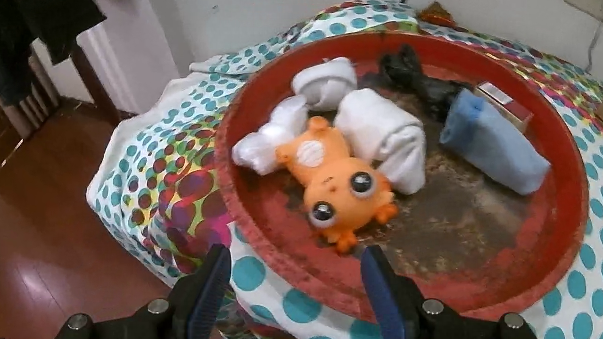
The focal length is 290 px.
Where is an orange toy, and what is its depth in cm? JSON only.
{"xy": [345, 194], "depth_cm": 16.9}
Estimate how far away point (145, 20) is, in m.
0.750
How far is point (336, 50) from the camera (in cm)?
32.0
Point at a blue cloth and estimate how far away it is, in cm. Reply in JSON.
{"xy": [476, 132], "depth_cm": 18.9}
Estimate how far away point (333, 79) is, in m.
0.249
